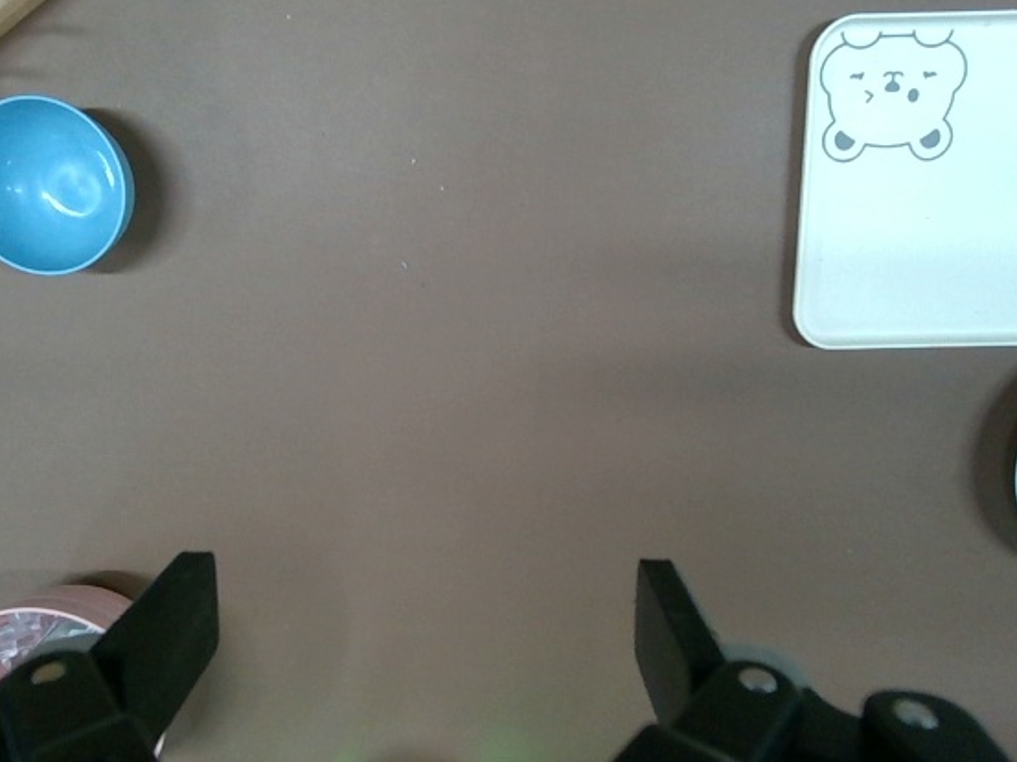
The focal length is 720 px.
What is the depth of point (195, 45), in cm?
56.9
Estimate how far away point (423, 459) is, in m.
0.64
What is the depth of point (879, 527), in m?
0.64
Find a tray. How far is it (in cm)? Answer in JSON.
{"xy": [927, 219], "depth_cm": 58.5}
